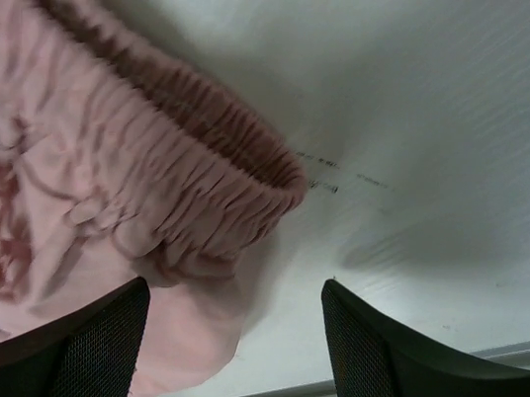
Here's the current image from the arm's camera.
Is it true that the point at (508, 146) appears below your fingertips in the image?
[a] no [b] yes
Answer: [a] no
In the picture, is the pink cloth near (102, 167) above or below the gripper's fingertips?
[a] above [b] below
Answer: [a] above
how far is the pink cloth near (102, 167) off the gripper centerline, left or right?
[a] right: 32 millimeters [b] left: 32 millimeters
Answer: [b] left: 32 millimeters
